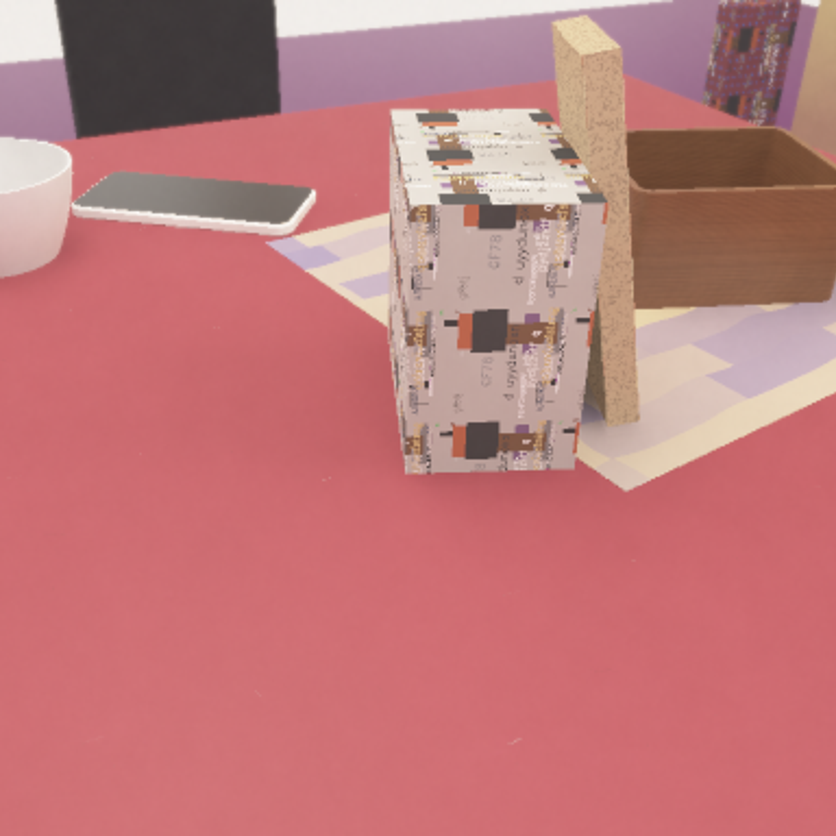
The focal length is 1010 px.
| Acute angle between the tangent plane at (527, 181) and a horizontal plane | 0 degrees |
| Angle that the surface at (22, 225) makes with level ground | 76 degrees |
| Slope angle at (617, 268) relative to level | 90 degrees |
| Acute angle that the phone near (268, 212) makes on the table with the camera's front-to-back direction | 80 degrees |
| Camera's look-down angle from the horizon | 33 degrees |
